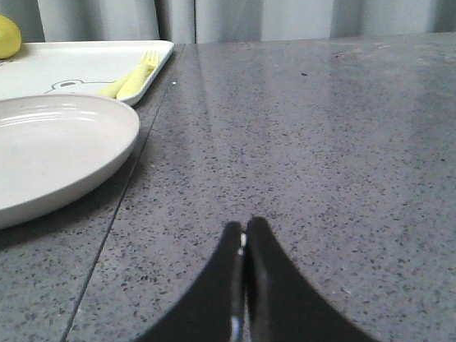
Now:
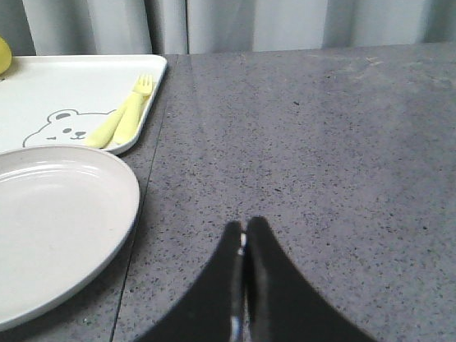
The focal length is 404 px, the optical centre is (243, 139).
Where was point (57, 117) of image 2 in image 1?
[61, 85]
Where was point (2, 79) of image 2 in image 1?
[11, 61]
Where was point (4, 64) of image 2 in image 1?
[13, 47]
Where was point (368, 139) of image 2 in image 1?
[379, 97]
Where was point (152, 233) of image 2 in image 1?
[152, 165]
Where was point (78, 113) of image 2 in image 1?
[83, 82]
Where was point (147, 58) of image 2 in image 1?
[154, 44]
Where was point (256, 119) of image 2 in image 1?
[263, 85]
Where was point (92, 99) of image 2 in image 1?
[98, 73]
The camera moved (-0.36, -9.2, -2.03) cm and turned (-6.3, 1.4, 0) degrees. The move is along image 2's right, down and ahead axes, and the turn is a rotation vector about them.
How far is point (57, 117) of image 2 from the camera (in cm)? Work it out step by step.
In image 1: (61, 85)
Lens distortion: small
With the camera's turn undone = (61, 85) rotated by (6.3, -1.4, 0) degrees = (45, 38)
Parallax in y = 38 - 117 = -79 px
Pixels from centre = 38 - 139 = -101 px
Depth = (focal length * move down - pixels from centre * move ahead) / parallax = (404 * (-9.2) - (-101) * (-2.03)) / (-79) = (-3716.8 - 205.03) / (-79) = -3921.83 / (-79) = 49.6 cm
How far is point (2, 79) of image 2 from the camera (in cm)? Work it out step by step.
In image 1: (11, 61)
Lens distortion: small
With the camera's turn undone = (11, 61) rotated by (6.3, -1.4, 0) degrees = (-9, 12)
Parallax in y = 12 - 79 = -67 px
Pixels from centre = 12 - 139 = -127 px
Depth = (focal length * move down - pixels from centre * move ahead) / parallax = (404 * (-9.2) - (-127) * (-2.03)) / (-67) = (-3716.8 - 257.81) / (-67) = -3974.61 / (-67) = 59.3 cm
